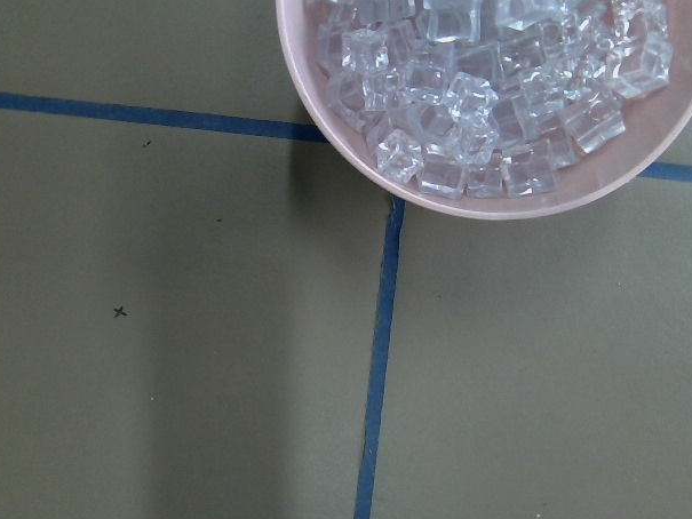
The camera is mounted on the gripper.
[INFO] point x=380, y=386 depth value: 13 inches
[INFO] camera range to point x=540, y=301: 13 inches
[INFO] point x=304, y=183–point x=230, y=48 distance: 4 inches
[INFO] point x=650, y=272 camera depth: 13 inches
